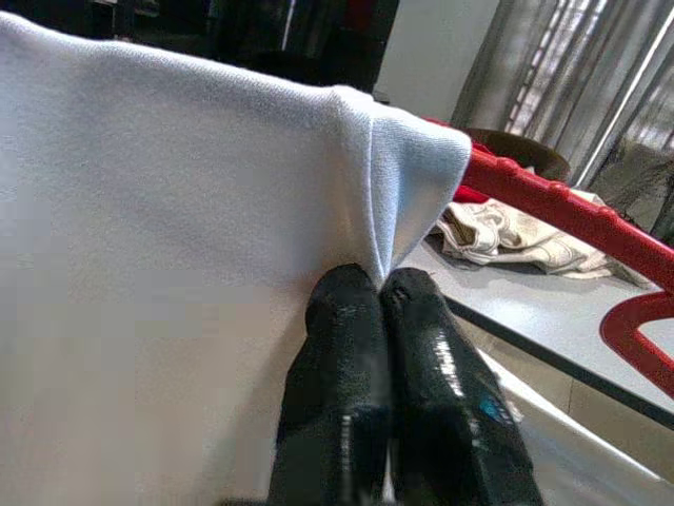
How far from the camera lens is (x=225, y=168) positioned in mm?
88

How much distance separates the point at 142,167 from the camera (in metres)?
0.093

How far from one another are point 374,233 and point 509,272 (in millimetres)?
551

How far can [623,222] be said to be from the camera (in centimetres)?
8.0

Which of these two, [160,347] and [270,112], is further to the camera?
[160,347]

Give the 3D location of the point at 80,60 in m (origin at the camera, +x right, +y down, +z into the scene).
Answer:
(-0.054, -0.040, 0.088)

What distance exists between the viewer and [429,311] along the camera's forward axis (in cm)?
7.7

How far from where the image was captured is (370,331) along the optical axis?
2.70 inches

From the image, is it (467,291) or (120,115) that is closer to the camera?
(120,115)

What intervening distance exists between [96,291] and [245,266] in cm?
4.2

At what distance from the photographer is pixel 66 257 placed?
10.7cm

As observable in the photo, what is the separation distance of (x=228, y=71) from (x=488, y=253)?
1.637 ft

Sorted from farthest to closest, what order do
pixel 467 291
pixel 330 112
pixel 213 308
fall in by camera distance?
1. pixel 467 291
2. pixel 213 308
3. pixel 330 112

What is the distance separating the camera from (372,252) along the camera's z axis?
8.8 centimetres

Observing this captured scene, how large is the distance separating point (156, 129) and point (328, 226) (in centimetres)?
4.1

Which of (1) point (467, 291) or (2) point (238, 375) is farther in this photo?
(1) point (467, 291)

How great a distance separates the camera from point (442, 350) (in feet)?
0.214

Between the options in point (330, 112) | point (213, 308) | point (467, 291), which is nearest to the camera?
point (330, 112)

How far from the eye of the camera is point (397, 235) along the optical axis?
0.090 metres

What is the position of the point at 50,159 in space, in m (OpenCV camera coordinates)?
(-0.066, -0.021, 0.098)

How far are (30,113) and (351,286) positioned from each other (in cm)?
8.2

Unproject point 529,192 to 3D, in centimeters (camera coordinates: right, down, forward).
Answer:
(3.5, -1.1, 7.9)

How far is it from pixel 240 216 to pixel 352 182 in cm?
2.7
